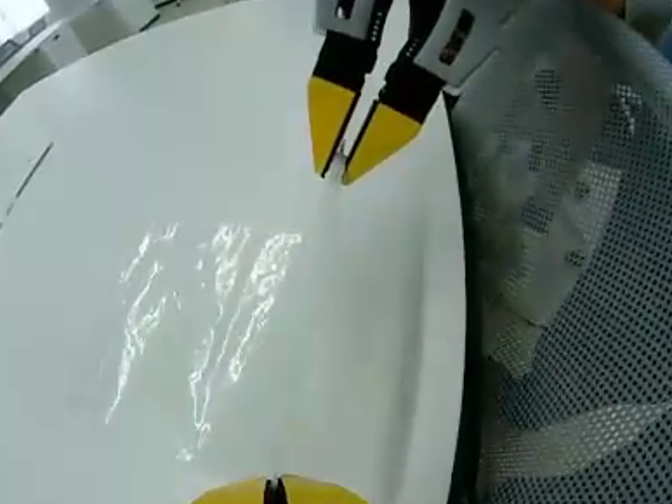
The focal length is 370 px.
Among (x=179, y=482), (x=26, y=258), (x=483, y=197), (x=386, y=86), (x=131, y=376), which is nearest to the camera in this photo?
(x=386, y=86)

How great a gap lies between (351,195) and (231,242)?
102mm

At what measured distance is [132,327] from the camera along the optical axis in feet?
0.82

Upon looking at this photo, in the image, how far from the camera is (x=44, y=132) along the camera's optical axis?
1.784ft

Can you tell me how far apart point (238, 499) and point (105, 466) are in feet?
0.60

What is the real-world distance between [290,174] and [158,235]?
12.9 cm

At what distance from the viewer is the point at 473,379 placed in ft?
0.68

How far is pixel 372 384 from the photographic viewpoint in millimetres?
206

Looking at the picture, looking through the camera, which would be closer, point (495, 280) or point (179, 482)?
point (179, 482)

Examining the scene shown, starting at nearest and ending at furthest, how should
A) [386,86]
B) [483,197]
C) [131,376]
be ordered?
[386,86] → [131,376] → [483,197]

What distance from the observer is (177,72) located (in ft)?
1.69

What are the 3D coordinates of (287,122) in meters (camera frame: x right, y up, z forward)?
(-0.045, 0.135, 0.363)

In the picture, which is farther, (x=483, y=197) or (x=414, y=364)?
(x=483, y=197)

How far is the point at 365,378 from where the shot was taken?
0.21 m

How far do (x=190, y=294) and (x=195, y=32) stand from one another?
2.141ft

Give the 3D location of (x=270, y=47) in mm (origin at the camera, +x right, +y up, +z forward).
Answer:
(-84, 315, 493)

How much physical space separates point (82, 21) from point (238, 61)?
3.30 metres

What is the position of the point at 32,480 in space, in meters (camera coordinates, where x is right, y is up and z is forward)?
(-0.245, -0.182, 0.178)

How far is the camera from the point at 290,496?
0.287 ft

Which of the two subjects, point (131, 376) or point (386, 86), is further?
point (131, 376)

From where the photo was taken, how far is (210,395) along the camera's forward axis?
213 millimetres

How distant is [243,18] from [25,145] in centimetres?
52.8

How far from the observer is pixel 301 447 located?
0.19 metres
